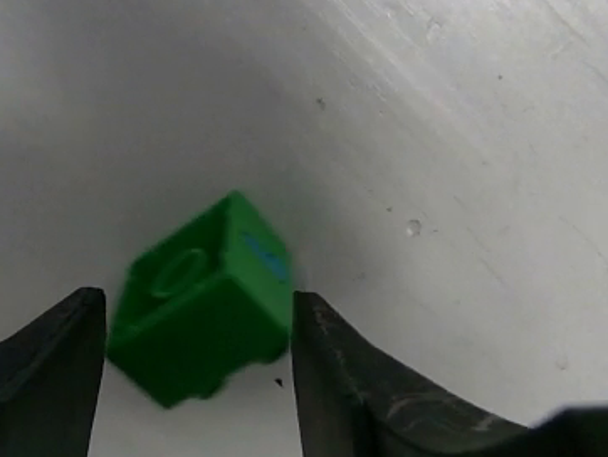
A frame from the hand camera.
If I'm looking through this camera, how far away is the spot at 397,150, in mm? Depth: 136 mm.
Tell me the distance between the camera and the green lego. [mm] 116 mm, roughly.
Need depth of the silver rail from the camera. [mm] No silver rail in view, so I can't say.
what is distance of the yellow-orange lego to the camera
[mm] The camera can't see the yellow-orange lego from here.
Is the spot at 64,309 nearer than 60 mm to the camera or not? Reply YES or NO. NO.
